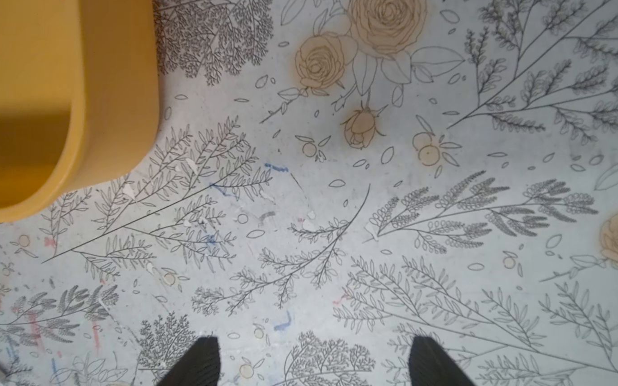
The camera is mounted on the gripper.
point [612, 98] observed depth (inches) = 6
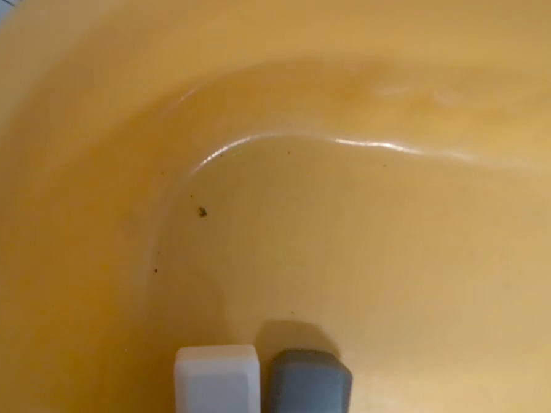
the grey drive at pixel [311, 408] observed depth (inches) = 4
